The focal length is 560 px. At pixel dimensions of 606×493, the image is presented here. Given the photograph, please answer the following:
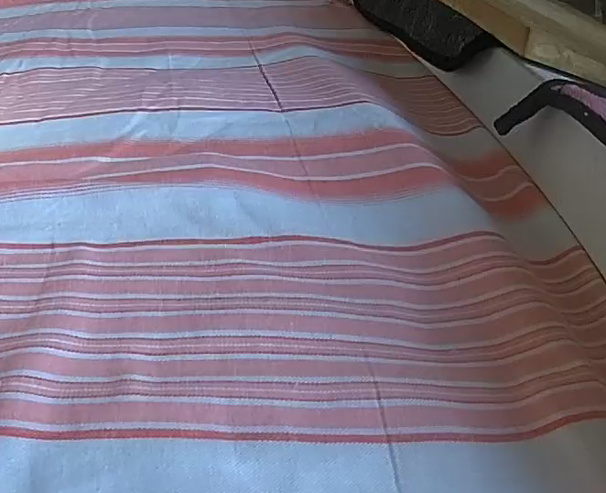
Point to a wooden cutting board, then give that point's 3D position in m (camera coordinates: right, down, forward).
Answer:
(554, 24), at (0.169, -0.150, 0.322)

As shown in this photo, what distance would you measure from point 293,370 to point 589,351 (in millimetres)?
106

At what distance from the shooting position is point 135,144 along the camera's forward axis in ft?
0.82

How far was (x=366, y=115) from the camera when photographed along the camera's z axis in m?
0.29

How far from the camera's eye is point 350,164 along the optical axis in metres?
0.25

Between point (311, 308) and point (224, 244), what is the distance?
1.62 inches

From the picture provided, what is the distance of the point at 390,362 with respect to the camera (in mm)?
164

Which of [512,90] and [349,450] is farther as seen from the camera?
[512,90]

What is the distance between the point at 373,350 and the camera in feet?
0.55

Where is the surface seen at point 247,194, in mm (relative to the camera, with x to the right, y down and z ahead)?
(-21, -21, 223)

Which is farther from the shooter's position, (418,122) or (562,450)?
(418,122)

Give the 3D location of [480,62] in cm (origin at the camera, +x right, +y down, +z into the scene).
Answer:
(10.7, -11.0, 30.7)

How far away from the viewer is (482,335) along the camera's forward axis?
6.98 inches

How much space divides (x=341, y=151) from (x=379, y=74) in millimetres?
135

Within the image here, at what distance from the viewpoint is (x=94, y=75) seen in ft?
1.05

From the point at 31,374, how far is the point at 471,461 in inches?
4.90

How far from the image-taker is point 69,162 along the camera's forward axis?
232 mm
